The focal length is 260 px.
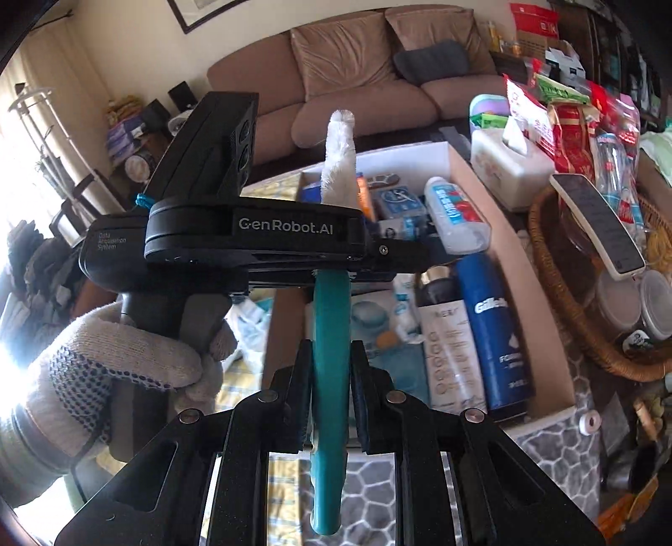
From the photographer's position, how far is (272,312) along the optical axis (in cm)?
24.3

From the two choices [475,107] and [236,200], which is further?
[475,107]

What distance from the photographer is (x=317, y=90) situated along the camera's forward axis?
115.0cm

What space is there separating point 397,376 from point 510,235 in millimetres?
186

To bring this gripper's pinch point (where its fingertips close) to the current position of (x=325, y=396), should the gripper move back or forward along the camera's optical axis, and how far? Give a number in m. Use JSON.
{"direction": "back", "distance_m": 0.033}

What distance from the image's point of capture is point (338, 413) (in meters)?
0.095

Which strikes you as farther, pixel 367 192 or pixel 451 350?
pixel 367 192

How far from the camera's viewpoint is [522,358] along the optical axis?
0.193 metres

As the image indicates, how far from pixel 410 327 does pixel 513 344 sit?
10.8cm

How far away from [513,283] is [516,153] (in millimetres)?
245

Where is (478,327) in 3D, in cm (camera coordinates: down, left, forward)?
(4.9, -14.9, 22.8)

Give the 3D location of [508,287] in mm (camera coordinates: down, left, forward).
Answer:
(9, -197, 238)

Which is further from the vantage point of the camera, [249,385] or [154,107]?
[154,107]

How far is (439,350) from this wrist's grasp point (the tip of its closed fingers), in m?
0.155

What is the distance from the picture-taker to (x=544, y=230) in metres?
0.263

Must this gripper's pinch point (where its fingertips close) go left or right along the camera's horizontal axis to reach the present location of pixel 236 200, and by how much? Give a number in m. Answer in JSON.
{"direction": "left", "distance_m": 0.029}

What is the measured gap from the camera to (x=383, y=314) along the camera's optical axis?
0.291m

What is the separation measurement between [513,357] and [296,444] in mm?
220

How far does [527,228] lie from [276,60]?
1.575 meters

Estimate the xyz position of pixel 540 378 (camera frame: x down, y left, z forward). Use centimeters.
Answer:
(9.1, -19.3, 16.7)

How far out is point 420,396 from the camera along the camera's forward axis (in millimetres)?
212

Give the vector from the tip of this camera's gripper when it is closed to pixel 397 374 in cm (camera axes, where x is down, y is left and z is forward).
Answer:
(5.5, -6.3, 10.3)

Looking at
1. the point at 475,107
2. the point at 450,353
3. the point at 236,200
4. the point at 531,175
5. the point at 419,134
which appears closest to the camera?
the point at 236,200

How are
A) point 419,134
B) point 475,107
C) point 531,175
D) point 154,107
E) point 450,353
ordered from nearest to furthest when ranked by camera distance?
1. point 450,353
2. point 531,175
3. point 475,107
4. point 419,134
5. point 154,107

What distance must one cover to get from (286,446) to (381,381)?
41mm

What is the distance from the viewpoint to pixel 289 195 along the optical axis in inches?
22.54

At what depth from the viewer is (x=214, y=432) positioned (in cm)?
6.5
